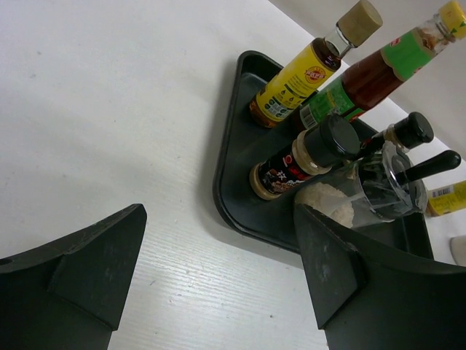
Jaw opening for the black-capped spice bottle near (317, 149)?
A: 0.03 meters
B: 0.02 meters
A: 0.03 meters
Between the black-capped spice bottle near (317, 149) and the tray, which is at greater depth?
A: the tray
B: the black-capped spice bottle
A: the tray
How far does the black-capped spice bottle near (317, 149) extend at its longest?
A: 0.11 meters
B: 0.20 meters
A: 0.11 meters
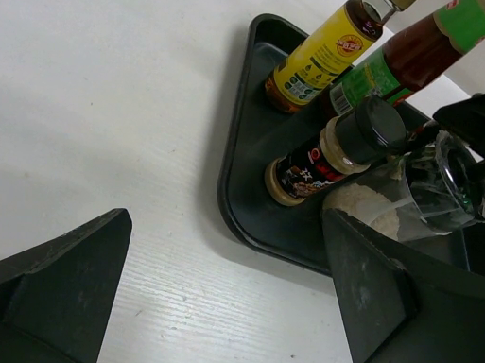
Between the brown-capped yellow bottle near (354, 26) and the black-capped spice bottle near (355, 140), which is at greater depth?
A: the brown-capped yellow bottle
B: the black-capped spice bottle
A: the brown-capped yellow bottle
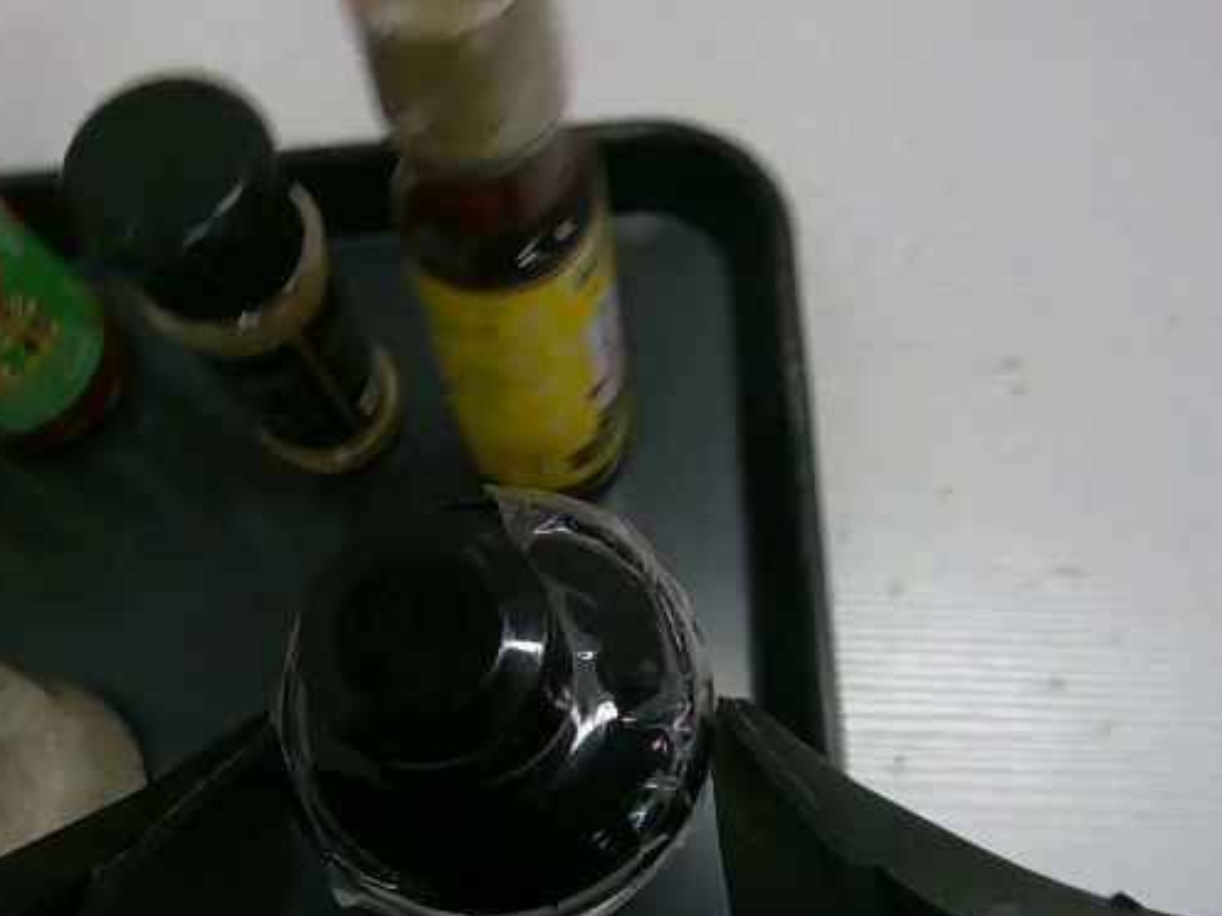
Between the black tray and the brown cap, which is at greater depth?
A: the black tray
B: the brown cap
A: the black tray
